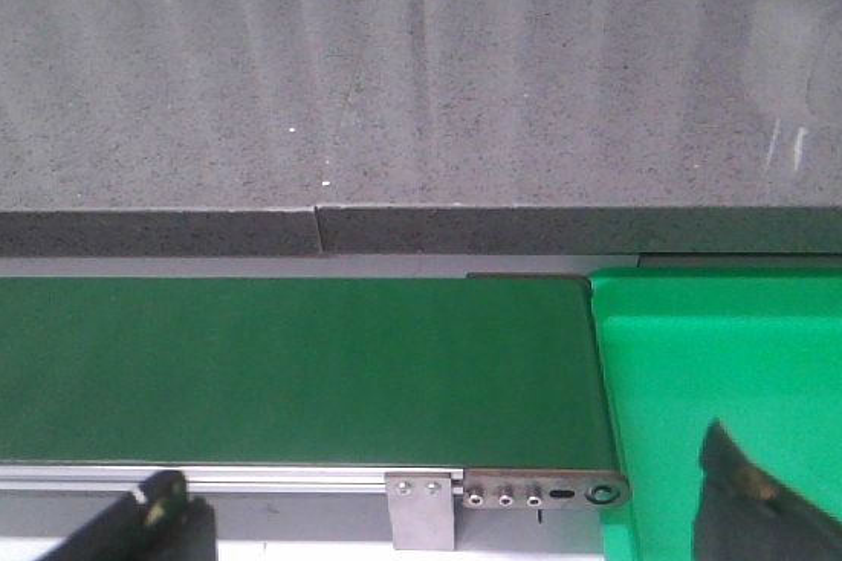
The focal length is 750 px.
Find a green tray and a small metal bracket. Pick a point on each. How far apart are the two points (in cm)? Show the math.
Green tray: pixel (807, 359), depth: about 51.3 cm
Small metal bracket: pixel (419, 497), depth: about 38.2 cm
Gap across the image: about 26.7 cm
Depth gap = 51.3 - 38.2 = 13.1 cm
Distance = sqrt(gap across the image^2 + depth gap^2) = sqrt(26.7^2 + 13.1^2) = 29.7 cm
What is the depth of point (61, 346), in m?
0.446
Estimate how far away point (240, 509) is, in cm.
44.1
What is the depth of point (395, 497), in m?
0.383
